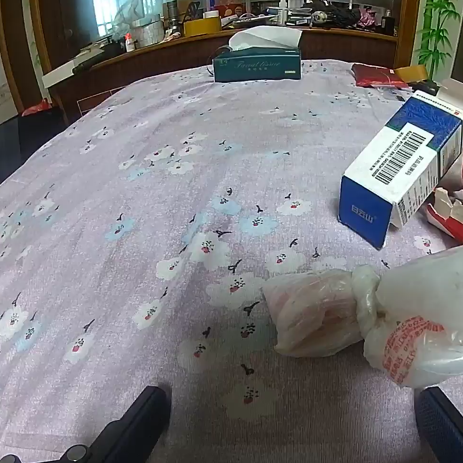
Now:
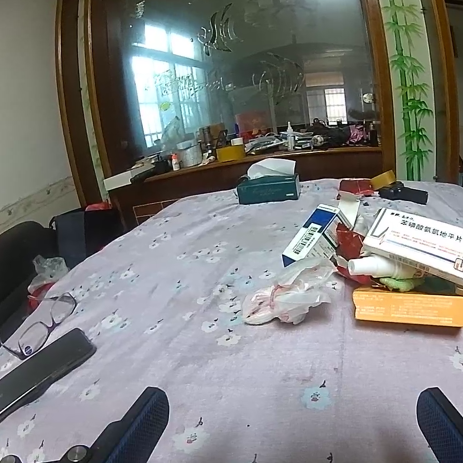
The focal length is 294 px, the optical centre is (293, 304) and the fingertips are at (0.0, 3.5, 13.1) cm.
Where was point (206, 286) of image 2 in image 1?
[173, 229]
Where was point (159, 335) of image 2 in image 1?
[93, 371]
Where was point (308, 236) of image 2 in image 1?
[406, 149]
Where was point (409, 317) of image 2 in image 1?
out of view
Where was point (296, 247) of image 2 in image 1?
[378, 169]
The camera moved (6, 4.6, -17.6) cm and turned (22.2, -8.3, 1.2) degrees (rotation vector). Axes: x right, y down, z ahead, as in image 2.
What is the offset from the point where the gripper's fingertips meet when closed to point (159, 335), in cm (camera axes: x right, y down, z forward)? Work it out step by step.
Match in image 1: (93, 371)
Lens distortion: significant, but it mostly cancels in the depth
Corrected for the turn = (93, 371) rotated by (-22.2, 8.3, -1.2) degrees = (124, 501)
Shift in y = 501 - 335 = 166 px
Pixels from centre = 501 - 304 = 197 px
Depth = (focal length * move down - pixels from centre * move ahead) / shift = (294 * 4.6 - 197 * (-17.6)) / 166 = (1352.4 - (-3467.2)) / 166 = 4819.6 / 166 = 29.0 cm
Right of the camera ≈ -14.3 cm
Down from the camera ≈ 3.3 cm
Offset = (right, down, depth) - fingertips = (-14.3, 3.3, 29.0) - (0.0, 3.5, 13.1) = (-14.3, -0.2, 15.9) cm
Would the fingertips close on that exact spot? no
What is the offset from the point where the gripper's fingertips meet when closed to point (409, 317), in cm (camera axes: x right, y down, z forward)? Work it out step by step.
Match in image 1: out of view, so can't triangulate
Depth ≈ 22.5 cm
Right of the camera ≈ 9.4 cm
Down from the camera ≈ 1.0 cm
Offset = (right, down, depth) - fingertips = (9.4, 1.0, 22.5) - (0.0, 3.5, 13.1) = (9.4, -2.5, 9.4) cm
Would the fingertips close on that exact spot? no
